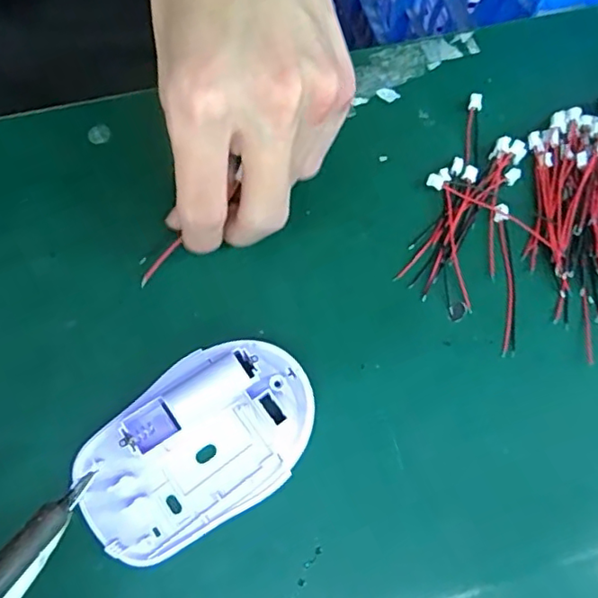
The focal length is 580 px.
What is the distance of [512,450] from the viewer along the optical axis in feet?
0.788

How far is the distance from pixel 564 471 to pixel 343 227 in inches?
5.45

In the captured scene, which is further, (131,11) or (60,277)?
(131,11)

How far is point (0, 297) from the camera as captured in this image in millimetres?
253

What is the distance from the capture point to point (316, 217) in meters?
0.265

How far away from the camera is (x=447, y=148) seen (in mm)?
282

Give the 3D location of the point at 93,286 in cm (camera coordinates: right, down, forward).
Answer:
(-9.1, -0.6, 25.7)

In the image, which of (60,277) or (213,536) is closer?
(213,536)

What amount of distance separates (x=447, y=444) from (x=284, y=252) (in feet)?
0.350

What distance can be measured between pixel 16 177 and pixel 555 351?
259mm

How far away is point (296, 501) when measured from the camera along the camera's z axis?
0.231 m

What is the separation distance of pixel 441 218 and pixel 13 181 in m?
0.202

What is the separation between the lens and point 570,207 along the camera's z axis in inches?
10.48

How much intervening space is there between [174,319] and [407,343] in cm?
10.2

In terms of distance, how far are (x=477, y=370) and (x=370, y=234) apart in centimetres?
7.7

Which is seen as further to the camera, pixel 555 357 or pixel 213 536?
pixel 555 357

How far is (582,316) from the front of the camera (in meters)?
0.257

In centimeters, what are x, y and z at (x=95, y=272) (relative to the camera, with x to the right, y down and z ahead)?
(-9.1, -1.2, 25.9)

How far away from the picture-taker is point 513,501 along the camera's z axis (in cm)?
23.2

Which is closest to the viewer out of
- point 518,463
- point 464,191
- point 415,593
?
point 415,593

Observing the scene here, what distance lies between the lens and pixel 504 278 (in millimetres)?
262

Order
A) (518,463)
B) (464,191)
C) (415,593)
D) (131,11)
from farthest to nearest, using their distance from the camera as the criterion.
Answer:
(131,11)
(464,191)
(518,463)
(415,593)

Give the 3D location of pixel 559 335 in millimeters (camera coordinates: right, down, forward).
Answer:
(115, 16, 256)
